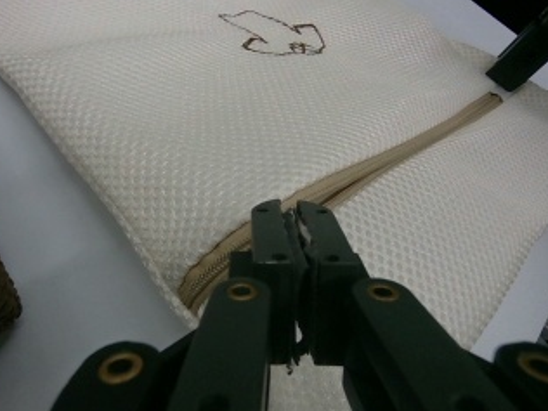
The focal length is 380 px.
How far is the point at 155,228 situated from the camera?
146 mm

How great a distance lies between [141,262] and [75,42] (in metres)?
0.136

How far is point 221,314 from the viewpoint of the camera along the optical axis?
0.066 m

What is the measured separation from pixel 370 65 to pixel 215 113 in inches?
5.31

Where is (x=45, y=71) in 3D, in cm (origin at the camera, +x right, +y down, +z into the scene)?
(-11.2, -6.6, 18.0)

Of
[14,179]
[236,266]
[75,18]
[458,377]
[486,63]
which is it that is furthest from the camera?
[486,63]

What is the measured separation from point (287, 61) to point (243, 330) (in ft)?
0.730

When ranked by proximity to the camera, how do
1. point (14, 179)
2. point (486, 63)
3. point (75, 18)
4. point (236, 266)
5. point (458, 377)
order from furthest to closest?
point (486, 63), point (75, 18), point (14, 179), point (236, 266), point (458, 377)

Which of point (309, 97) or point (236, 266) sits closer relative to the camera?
point (236, 266)

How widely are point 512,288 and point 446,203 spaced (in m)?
0.074

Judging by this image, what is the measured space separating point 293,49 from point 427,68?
0.106 m

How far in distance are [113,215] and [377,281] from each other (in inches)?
4.60

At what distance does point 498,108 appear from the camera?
0.945 ft

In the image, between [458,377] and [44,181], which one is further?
[44,181]

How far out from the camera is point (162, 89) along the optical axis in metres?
0.199

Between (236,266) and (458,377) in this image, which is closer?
(458,377)

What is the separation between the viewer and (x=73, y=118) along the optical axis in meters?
0.168

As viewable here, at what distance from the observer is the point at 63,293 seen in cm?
13.8

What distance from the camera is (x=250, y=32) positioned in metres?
0.260

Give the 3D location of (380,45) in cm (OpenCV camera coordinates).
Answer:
(8.1, -12.2, 29.2)

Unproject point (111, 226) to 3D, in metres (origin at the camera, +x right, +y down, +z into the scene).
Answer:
(-0.070, 0.009, 0.159)

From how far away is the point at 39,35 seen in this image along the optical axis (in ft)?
0.651

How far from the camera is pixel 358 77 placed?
0.258 metres
